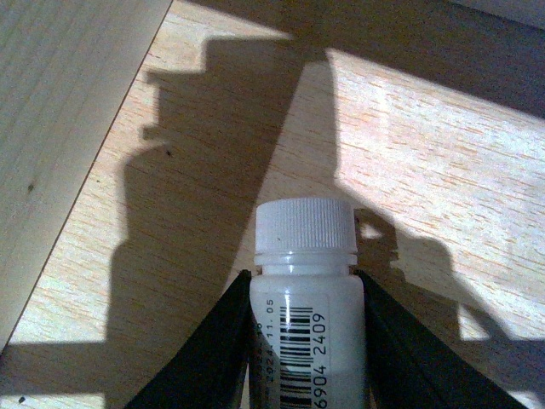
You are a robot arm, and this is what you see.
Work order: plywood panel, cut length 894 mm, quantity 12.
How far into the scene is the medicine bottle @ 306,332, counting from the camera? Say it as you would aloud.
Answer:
Eight centimetres
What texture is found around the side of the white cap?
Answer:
Fine vertical ridges
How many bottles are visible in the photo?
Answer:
One bottle
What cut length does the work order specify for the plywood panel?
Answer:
The work order specifies a cut length of 894 mm.
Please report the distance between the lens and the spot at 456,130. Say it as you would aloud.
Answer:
Twelve centimetres
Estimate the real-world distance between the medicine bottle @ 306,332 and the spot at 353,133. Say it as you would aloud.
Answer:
Seven centimetres
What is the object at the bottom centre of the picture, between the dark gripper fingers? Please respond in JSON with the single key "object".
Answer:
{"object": "white plastic bottle with a screw cap"}
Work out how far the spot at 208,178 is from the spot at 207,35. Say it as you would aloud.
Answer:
Six centimetres
